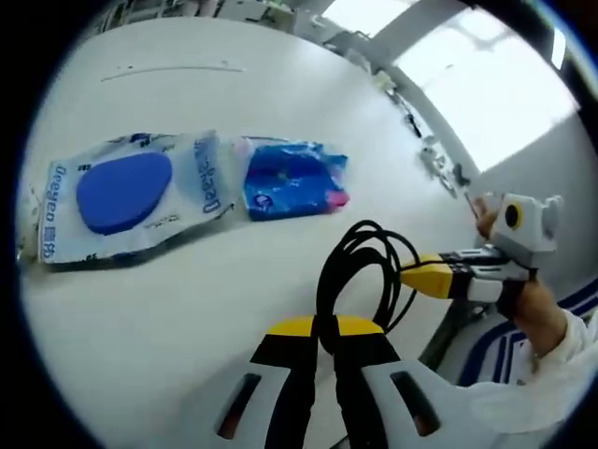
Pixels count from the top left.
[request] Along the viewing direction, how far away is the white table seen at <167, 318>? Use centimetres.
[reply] 10.7 cm
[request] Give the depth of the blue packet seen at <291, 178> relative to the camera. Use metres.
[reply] 0.215 m
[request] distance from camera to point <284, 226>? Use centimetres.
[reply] 19.9 cm
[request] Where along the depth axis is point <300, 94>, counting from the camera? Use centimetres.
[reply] 32.9 cm
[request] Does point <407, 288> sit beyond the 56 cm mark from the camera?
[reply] no
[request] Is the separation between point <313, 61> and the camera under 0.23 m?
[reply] no
